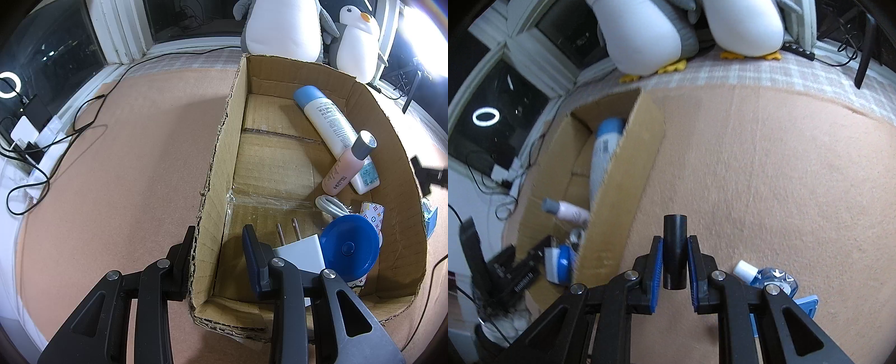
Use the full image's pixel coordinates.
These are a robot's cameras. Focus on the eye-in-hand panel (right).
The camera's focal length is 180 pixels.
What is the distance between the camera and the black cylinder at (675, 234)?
10.8 cm

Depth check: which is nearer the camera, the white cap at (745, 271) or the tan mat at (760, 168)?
the white cap

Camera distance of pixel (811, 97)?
15.5 cm

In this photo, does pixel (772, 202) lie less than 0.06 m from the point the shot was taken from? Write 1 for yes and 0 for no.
0

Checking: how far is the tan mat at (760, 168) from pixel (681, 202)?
8.3 cm

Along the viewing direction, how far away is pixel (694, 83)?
24.1 cm

